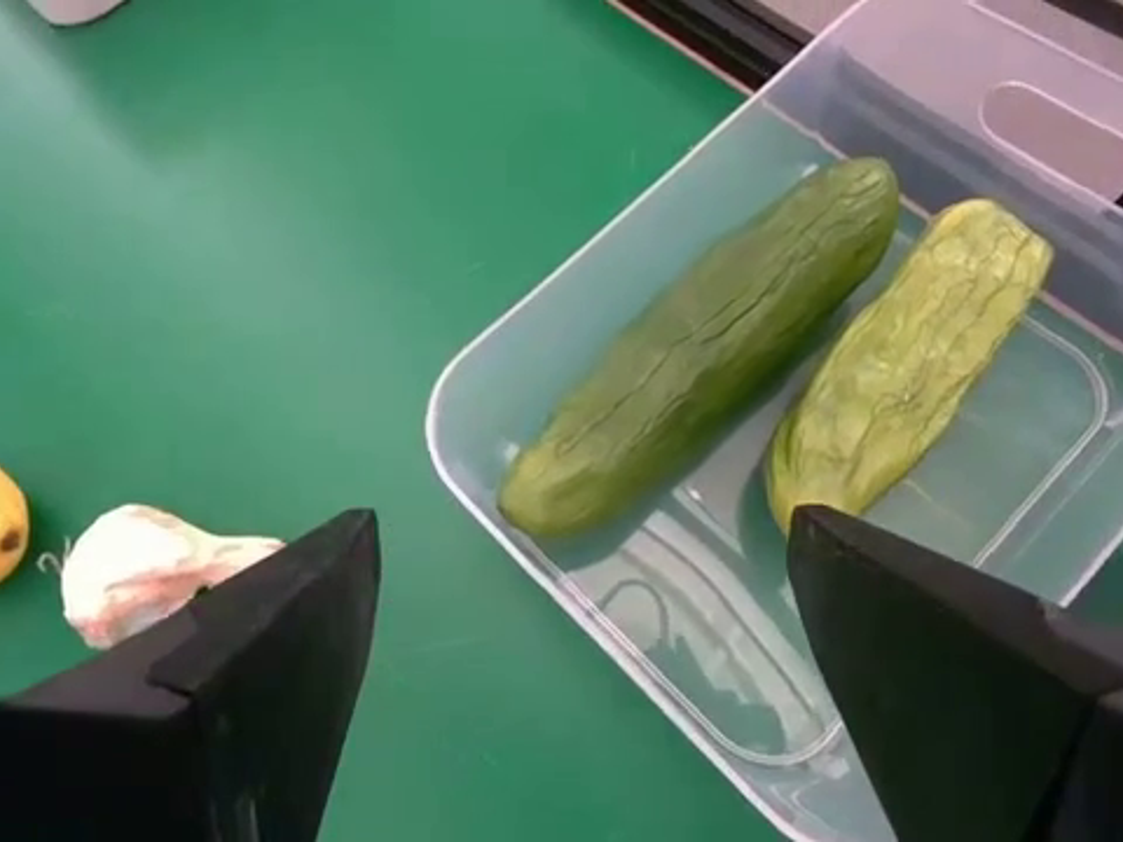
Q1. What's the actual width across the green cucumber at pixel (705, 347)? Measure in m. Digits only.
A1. 0.041

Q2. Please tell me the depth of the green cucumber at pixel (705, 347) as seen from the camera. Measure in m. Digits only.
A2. 0.218

